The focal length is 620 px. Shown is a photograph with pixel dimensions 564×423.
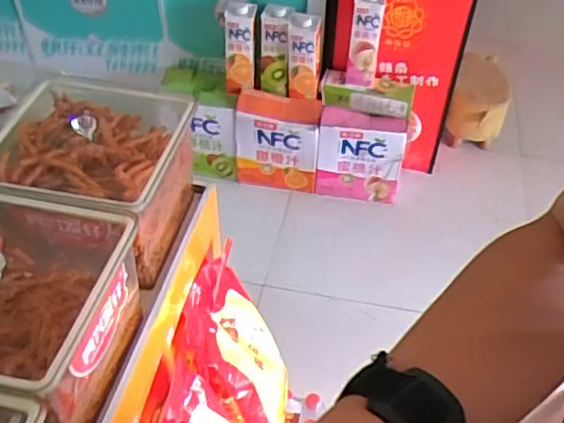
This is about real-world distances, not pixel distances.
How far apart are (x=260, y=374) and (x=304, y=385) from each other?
0.766 metres

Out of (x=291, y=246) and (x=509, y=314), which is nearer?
(x=509, y=314)

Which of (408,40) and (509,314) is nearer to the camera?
(509,314)

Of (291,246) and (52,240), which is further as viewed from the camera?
(291,246)

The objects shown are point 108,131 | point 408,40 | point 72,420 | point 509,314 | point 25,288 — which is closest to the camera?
point 509,314

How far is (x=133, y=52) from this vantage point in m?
2.001

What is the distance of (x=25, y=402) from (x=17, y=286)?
25.9cm

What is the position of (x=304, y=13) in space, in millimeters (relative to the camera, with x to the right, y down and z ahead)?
(61, -540, 1693)

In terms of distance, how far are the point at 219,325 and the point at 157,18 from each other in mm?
1163

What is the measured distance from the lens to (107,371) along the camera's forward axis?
787mm

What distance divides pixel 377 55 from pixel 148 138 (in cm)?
96.6

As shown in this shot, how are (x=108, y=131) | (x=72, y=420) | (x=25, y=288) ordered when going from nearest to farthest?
(x=72, y=420) < (x=25, y=288) < (x=108, y=131)

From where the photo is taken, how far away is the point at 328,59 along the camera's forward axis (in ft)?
5.953

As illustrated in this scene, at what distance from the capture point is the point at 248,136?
1918 mm

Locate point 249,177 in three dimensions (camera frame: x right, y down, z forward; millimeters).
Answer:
(-106, -111, 2024)

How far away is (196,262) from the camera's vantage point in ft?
3.490

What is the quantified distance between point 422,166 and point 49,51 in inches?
50.79

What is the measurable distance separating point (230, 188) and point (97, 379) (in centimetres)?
129.0

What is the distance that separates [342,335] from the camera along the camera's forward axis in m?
1.797

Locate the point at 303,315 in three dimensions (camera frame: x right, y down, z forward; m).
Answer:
(0.061, 0.301, 1.775)

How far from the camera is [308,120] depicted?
72.46 inches

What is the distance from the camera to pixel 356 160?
1913 millimetres

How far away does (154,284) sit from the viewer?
92.2cm
